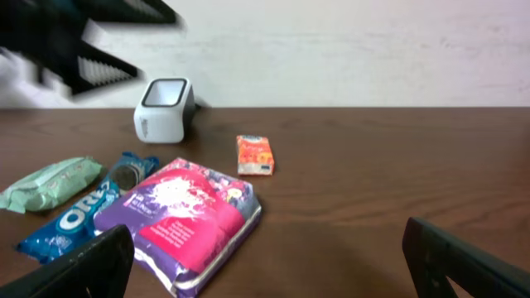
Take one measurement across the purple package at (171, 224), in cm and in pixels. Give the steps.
Actual size ≈ 11.9 cm
Opposite edges: (140, 261), (217, 172)
Apparent size = √((217 - 140)² + (261 - 172)²) = 118 px
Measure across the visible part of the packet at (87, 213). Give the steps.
Actual size ≈ 17.9 cm
Opposite edges: (36, 258), (152, 157)
Apparent size = √((152 - 36)² + (258 - 157)²) = 154 px
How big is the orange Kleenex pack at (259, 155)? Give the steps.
Actual size ≈ 4.9 cm
Opposite edges: (238, 155), (272, 155)
Apparent size = 272 - 238 = 34 px
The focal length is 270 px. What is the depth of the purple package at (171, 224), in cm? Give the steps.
Depth = focal length · actual size / apparent size = 270 · 11.9 / 118 = 27.2 cm
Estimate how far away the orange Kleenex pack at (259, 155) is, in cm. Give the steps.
Depth = focal length · actual size / apparent size = 270 · 4.9 / 34 = 38.9 cm
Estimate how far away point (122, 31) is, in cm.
54.4
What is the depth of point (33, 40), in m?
0.196
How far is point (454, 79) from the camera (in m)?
0.552
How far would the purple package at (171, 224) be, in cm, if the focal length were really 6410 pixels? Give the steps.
Depth = focal length · actual size / apparent size = 6410 · 11.9 / 118 = 646.4 cm
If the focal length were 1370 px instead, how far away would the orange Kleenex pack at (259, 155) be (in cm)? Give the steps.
Depth = focal length · actual size / apparent size = 1370 · 4.9 / 34 = 197.4 cm
